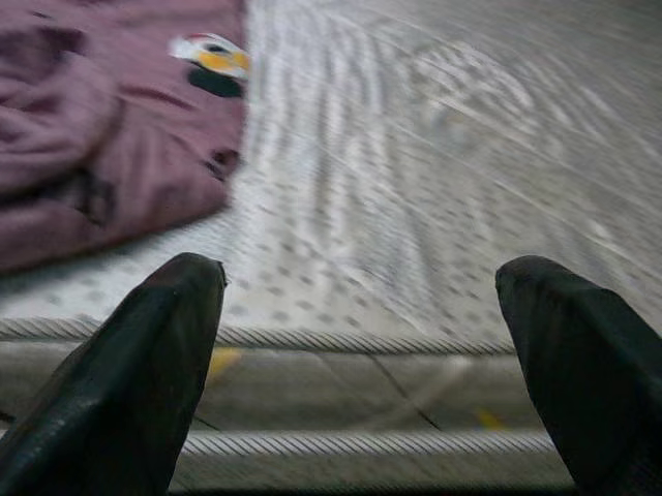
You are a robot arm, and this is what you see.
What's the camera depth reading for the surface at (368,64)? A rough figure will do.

about 21 in

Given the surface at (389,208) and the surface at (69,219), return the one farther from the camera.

the surface at (389,208)

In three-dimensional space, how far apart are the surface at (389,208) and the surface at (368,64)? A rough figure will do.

about 11 in

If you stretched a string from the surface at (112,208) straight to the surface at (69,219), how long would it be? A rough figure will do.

about 1 in

